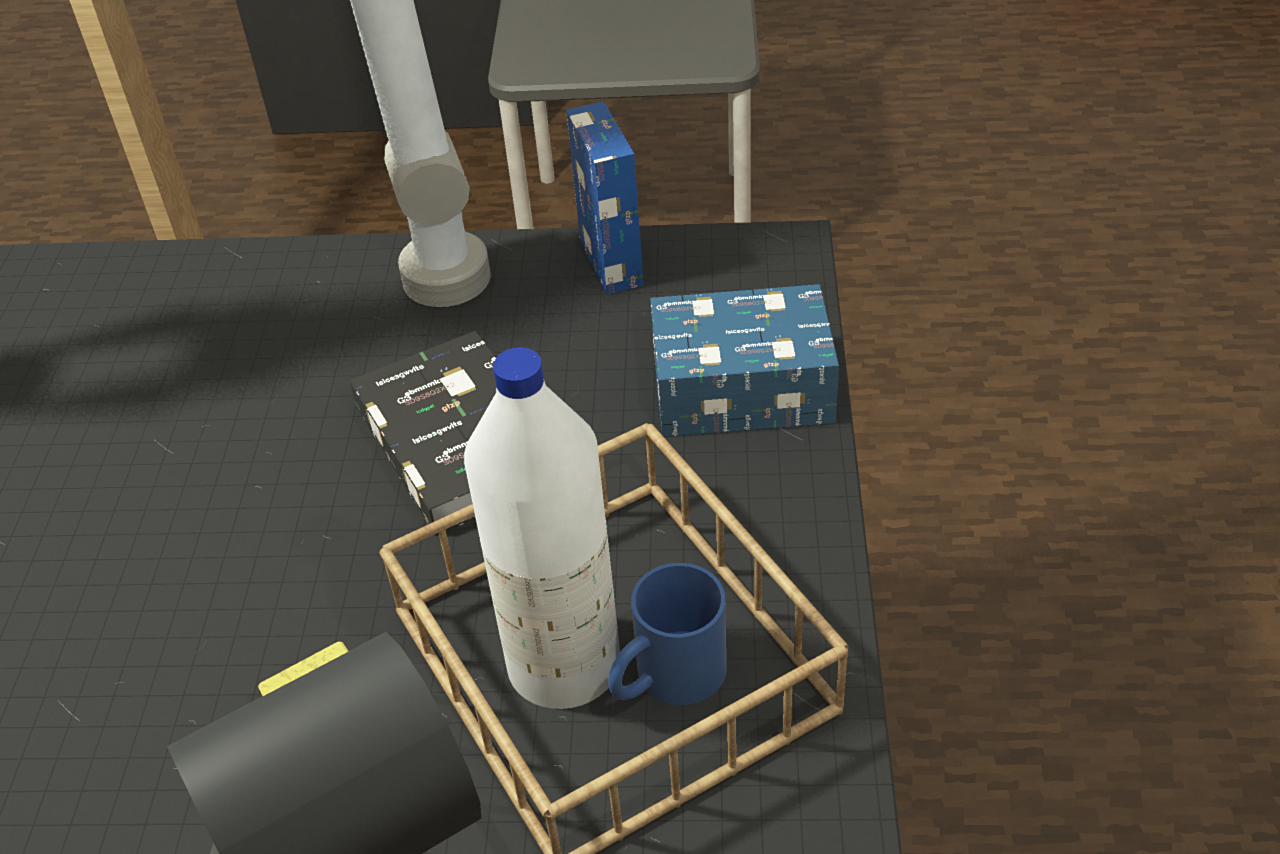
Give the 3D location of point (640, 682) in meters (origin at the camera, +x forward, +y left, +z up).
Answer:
(1.062, 0.000, -0.189)

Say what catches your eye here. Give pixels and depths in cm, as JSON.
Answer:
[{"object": "mug", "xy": [675, 656], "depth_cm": 103.2}, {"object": "bottle", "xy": [543, 537], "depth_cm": 94.0}]

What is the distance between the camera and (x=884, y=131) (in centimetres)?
296.2

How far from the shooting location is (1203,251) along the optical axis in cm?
263.4

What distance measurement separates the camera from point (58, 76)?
3.30 meters

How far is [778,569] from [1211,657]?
120.0 centimetres

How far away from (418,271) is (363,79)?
1.71 metres

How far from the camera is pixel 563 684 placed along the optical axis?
3.469ft

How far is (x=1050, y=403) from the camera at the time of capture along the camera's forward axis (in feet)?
7.81

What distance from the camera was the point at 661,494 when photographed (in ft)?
3.98

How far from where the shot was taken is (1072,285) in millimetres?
2588

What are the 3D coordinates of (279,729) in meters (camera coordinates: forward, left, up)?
(0.520, 0.130, -0.109)

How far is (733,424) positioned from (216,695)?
486 millimetres

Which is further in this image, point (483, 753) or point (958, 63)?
point (958, 63)

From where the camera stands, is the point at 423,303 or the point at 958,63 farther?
the point at 958,63

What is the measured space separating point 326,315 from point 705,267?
1.242 feet

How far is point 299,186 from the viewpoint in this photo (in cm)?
293.9

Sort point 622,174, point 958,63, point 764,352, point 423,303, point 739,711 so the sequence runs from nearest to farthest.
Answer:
1. point 739,711
2. point 764,352
3. point 622,174
4. point 423,303
5. point 958,63
